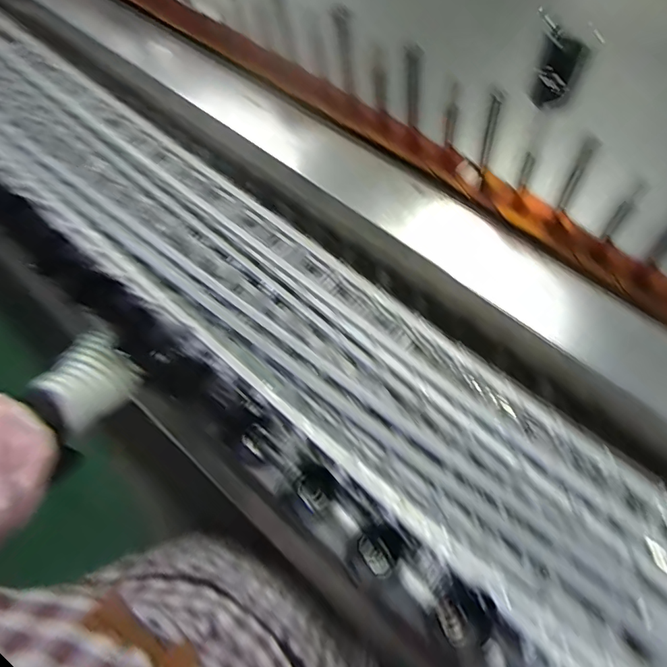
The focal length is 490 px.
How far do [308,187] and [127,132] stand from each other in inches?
13.96

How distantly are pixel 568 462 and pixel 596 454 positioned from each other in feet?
0.129

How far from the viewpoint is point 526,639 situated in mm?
523

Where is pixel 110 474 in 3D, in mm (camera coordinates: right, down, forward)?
(-536, 332, 1358)

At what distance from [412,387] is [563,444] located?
19.2 cm

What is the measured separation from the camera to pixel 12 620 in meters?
0.279

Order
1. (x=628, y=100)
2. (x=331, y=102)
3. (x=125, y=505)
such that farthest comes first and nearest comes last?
(x=125, y=505) → (x=628, y=100) → (x=331, y=102)

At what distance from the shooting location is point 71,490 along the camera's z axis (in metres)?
1.336

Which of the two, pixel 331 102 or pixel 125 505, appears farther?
pixel 125 505

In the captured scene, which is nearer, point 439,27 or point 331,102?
point 331,102

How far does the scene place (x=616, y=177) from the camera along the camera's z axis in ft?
3.753

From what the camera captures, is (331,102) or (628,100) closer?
(331,102)

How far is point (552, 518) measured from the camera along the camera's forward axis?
53.9 cm

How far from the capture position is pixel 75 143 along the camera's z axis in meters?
0.894

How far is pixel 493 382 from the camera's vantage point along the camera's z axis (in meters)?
0.618

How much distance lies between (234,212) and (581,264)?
511mm

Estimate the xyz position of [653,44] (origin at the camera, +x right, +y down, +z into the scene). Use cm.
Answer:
(71.2, -63.9, 91.8)

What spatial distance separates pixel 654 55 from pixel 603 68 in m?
0.112

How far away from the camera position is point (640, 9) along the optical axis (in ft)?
2.902

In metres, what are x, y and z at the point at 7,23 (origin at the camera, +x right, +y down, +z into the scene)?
(-0.716, -0.697, 1.095)

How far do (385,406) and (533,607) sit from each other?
25.7cm

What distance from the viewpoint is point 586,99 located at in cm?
108.9

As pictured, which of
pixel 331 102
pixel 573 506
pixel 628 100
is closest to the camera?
pixel 573 506
